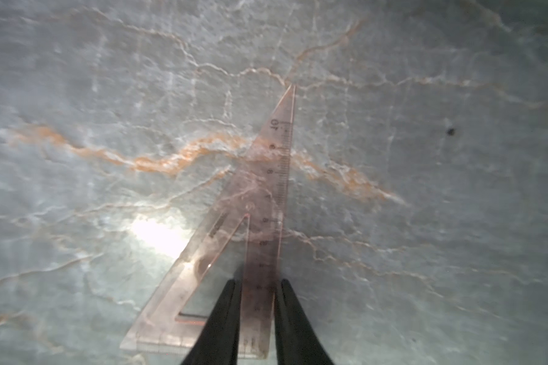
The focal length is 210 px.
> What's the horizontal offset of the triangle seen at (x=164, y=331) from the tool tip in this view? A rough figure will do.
left by 2 in
